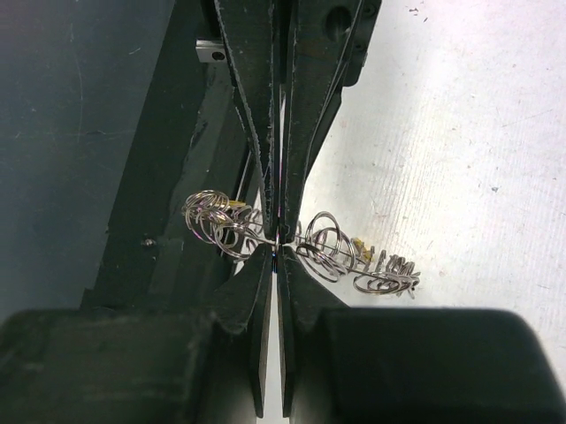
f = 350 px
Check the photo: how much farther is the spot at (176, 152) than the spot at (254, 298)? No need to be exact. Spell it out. Thirty centimetres
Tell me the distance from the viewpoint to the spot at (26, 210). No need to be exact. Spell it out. Forty-one centimetres
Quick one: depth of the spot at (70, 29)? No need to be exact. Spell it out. Forty-three centimetres
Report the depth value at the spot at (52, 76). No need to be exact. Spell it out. Forty-three centimetres
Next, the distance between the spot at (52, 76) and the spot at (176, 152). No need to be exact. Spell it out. Twenty centimetres
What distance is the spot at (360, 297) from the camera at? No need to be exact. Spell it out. Thirty-three centimetres
